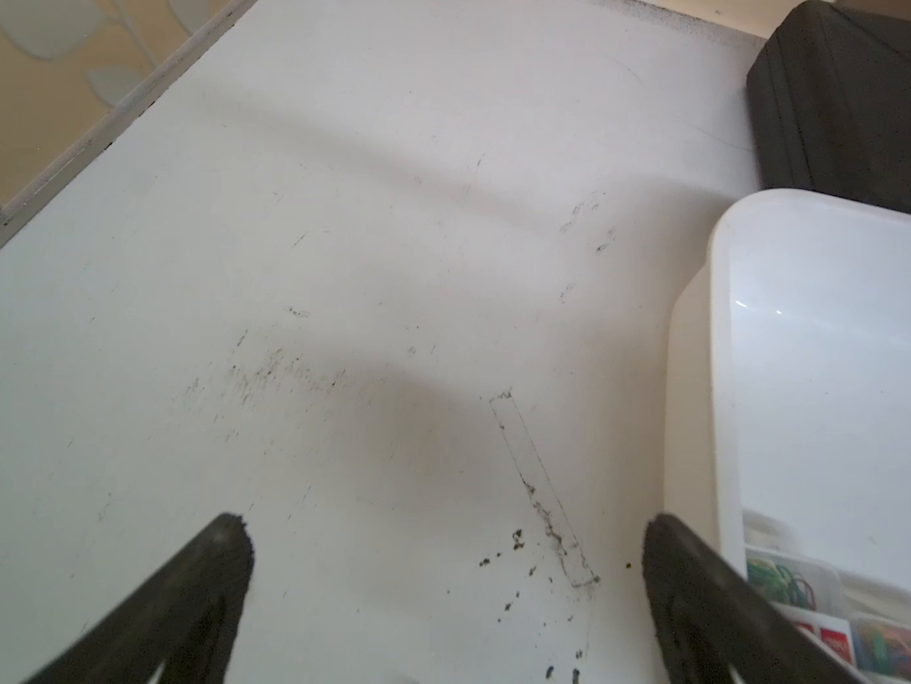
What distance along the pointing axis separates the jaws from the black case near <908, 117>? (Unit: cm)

20 centimetres

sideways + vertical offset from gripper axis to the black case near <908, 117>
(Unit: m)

Right 0.26 metres, up 0.06 metres

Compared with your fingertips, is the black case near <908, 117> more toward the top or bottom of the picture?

Top

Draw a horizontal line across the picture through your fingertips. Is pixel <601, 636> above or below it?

Below

